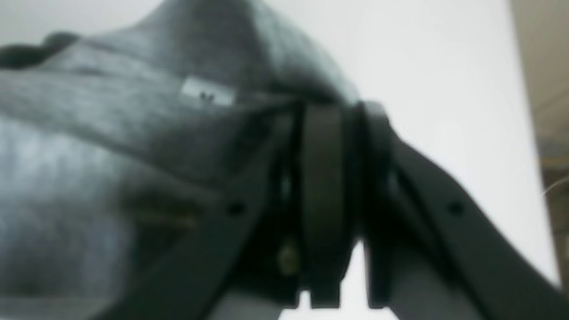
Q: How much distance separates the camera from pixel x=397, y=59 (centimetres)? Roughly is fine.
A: ~43 centimetres
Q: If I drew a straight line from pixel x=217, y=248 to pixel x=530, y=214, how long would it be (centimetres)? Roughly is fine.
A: ~42 centimetres
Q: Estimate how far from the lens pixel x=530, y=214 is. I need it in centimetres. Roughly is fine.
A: ~42 centimetres
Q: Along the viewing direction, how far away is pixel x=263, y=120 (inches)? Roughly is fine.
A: ~5 inches
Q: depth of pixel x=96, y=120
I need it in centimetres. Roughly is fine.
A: ~13 centimetres
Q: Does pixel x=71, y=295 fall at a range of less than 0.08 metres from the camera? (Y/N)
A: N
